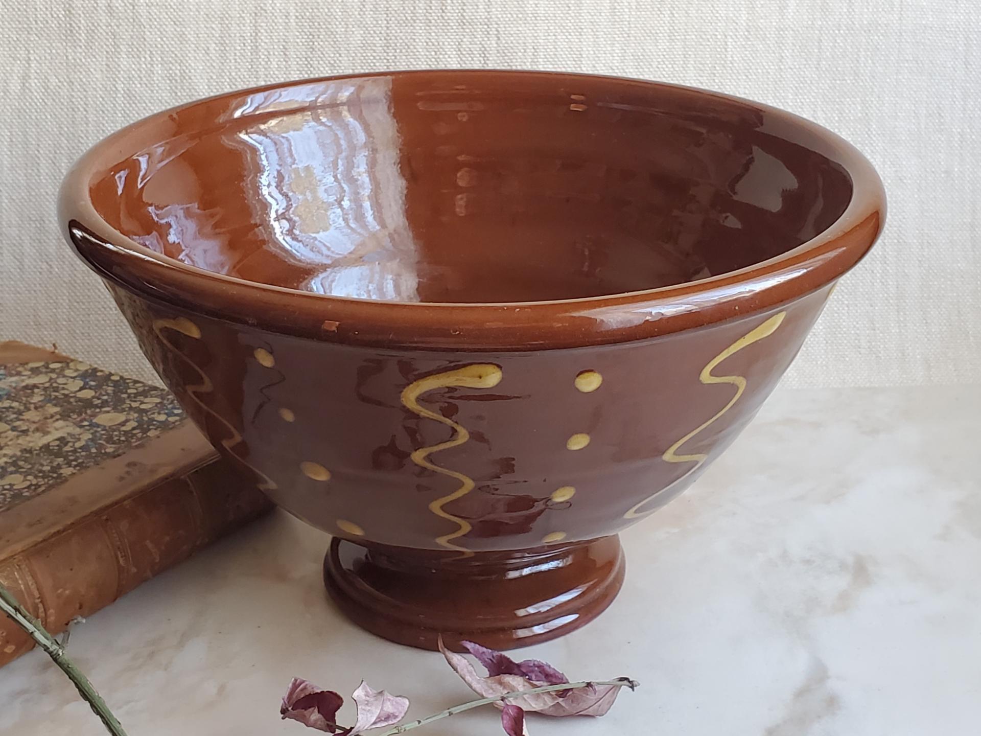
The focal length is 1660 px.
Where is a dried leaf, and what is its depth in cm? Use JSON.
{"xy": [520, 682], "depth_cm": 54.4}
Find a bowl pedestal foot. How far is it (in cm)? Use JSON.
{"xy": [474, 592], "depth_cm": 58.2}
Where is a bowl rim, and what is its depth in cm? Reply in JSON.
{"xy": [482, 316], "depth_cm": 45.9}
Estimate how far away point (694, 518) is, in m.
0.679
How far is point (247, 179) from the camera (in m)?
0.655
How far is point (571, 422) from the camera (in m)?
0.489
